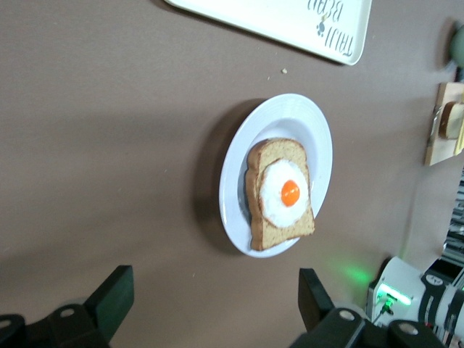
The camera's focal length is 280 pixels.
alignment offset from the gripper axis to the bread seen at [268, 151] ... right by 2.1 inches; up by 3.0 inches
the plate seen at [292, 116] position wrt fingertips ... right by 3.4 inches; up by 4.8 inches; forward by 8.3 inches
required lateral move for the tray seen at [328, 28] ... right
the bread seen at [268, 151] along-axis offset from the jaw tips ... 7.9 inches
Image up/down needed from the gripper's centerline for the tray seen at [328, 28] ... up
